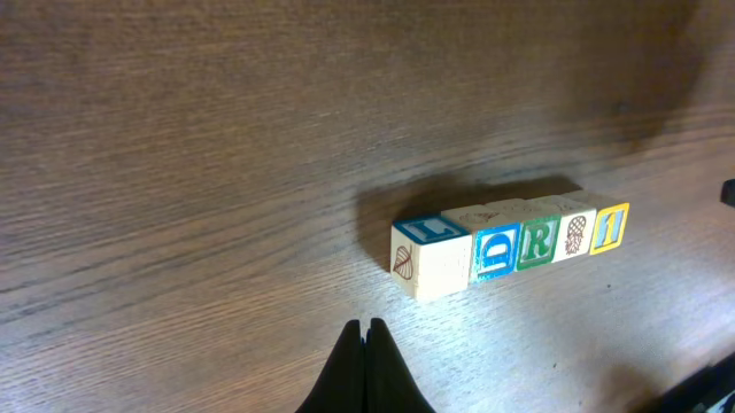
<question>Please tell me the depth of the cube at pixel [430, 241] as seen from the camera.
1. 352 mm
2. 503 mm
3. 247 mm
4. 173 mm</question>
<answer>4</answer>
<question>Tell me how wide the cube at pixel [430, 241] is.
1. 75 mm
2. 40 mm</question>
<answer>2</answer>
